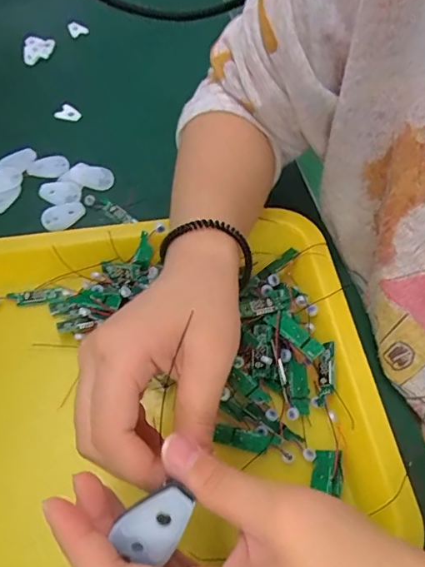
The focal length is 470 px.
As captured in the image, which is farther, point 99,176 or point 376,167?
point 99,176

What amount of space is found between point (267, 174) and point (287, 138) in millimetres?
26

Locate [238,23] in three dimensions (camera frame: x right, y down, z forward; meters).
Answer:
(0.015, -0.158, 0.334)

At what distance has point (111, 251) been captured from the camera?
348 millimetres

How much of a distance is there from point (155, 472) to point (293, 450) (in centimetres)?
13.6

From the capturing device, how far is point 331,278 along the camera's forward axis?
0.330m

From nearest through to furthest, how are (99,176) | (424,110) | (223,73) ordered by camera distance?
(424,110)
(223,73)
(99,176)

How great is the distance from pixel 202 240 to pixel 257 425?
12.4 cm

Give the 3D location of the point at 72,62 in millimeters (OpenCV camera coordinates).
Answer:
(-152, -230, 550)

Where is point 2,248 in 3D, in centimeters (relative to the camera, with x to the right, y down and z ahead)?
(-15.2, -2.3, 34.0)

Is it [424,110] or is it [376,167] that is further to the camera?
[376,167]

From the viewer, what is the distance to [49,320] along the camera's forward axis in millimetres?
335

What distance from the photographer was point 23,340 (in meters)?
0.329

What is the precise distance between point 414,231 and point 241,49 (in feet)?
0.513

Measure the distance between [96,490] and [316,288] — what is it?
216mm

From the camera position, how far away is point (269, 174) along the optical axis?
340 mm

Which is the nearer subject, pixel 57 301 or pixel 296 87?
pixel 296 87

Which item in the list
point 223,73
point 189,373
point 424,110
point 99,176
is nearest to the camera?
point 189,373

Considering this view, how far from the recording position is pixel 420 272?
0.271 meters

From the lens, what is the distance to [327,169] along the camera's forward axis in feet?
1.090

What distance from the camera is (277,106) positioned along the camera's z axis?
0.318m

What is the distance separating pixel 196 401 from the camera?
0.627ft

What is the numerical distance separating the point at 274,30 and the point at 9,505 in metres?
0.325
